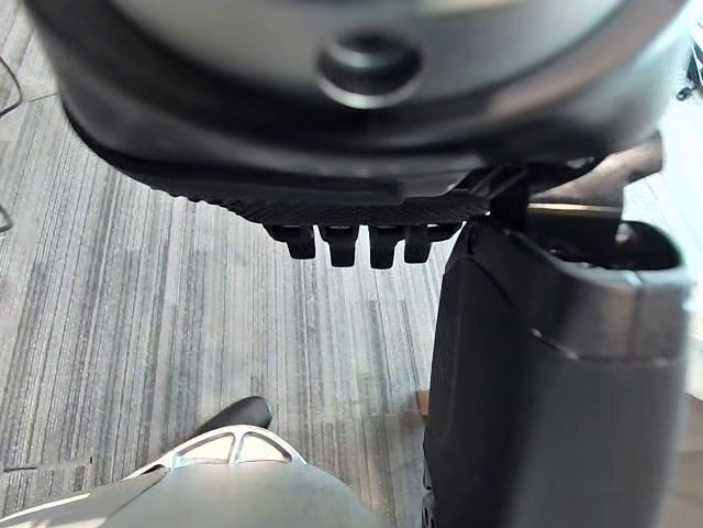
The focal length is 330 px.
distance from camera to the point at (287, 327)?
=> 61.7 cm
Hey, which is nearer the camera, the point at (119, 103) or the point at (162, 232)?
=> the point at (119, 103)
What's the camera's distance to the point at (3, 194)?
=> 55.3 cm
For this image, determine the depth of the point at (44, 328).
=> 51.7 cm
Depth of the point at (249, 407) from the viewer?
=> 53.2 cm
